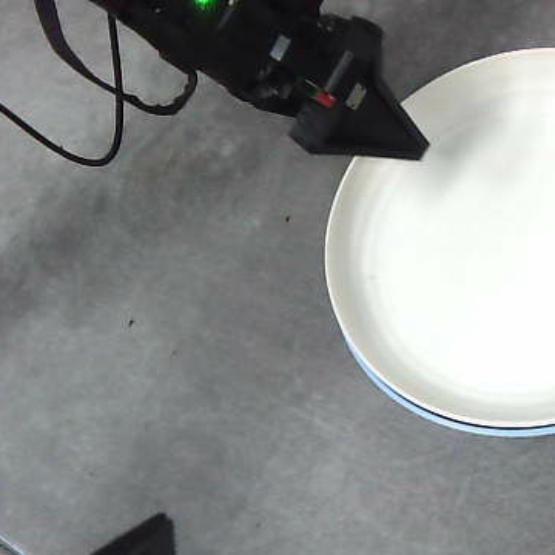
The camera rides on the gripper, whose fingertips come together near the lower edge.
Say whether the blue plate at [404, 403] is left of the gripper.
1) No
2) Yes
1)

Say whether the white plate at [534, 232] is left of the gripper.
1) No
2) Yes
1)

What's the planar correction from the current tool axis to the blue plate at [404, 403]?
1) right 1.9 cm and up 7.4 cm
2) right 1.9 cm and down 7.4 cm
2)

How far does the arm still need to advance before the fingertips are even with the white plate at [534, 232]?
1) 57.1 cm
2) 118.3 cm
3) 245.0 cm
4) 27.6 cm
4)

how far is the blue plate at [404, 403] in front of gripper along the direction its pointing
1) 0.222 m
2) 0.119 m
1)

